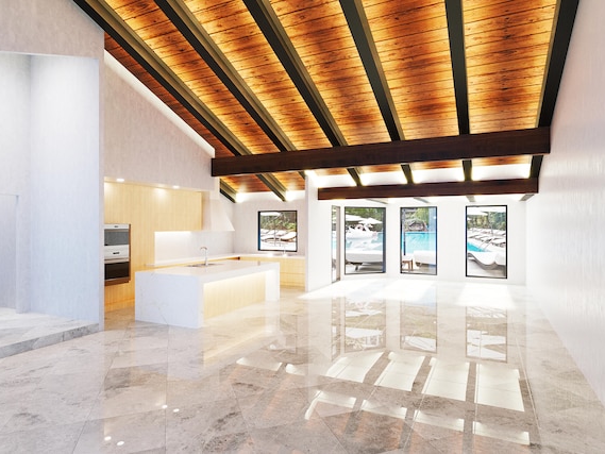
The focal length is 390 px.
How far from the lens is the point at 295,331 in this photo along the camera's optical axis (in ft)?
18.1

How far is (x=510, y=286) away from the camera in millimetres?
10137

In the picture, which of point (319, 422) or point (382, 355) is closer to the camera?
point (319, 422)

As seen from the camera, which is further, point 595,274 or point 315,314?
point 315,314

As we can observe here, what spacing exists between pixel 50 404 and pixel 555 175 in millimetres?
6468

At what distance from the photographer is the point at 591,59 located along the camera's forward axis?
11.5 ft

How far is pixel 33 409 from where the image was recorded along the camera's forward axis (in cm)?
317

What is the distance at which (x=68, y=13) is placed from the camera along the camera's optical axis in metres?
5.05

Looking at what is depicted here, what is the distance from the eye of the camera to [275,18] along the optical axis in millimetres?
4575

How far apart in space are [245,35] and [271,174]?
421 centimetres

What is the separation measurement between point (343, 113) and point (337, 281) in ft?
18.8

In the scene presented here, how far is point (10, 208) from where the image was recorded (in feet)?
20.8

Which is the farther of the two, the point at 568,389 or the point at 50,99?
the point at 50,99

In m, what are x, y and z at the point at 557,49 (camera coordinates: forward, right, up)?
(4.33, 2.89, 2.01)

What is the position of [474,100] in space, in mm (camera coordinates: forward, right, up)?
(5466, 2449, 1798)

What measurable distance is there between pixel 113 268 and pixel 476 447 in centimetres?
613

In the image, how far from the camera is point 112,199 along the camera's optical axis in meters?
6.70

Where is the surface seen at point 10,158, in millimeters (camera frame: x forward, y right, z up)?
(5807, -4282, 999)

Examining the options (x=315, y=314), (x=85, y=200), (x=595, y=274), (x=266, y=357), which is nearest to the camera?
(x=595, y=274)

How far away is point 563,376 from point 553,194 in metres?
3.02

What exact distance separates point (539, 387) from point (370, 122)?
4391mm

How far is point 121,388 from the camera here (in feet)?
11.7

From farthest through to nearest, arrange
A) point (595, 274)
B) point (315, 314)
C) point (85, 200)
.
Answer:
1. point (315, 314)
2. point (85, 200)
3. point (595, 274)
